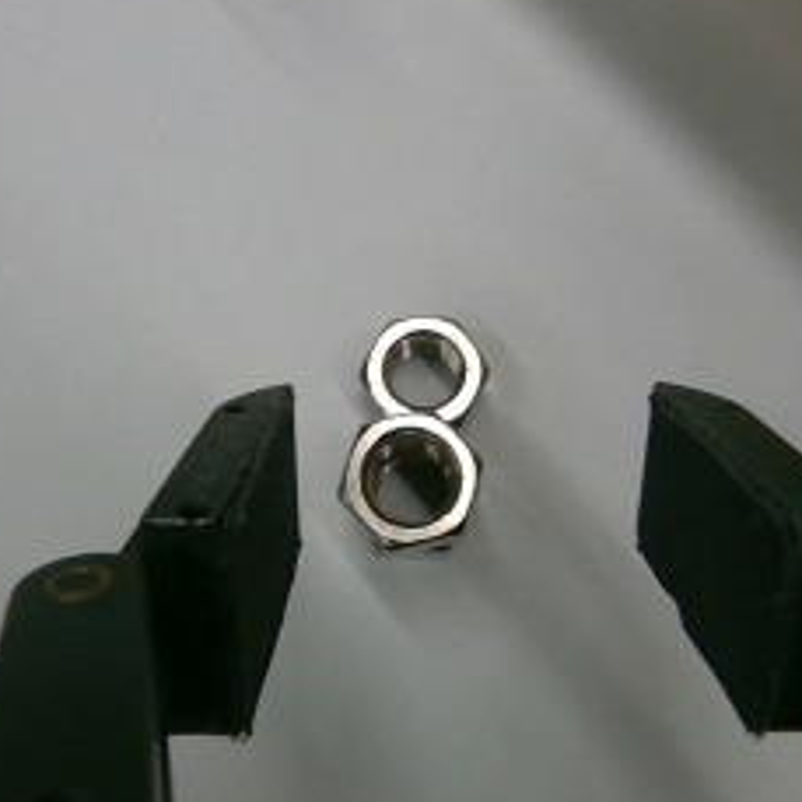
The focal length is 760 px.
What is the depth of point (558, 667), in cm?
13.3
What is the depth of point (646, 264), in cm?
15.3
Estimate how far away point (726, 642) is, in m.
0.080
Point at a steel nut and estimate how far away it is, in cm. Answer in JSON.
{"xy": [411, 474], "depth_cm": 14.1}
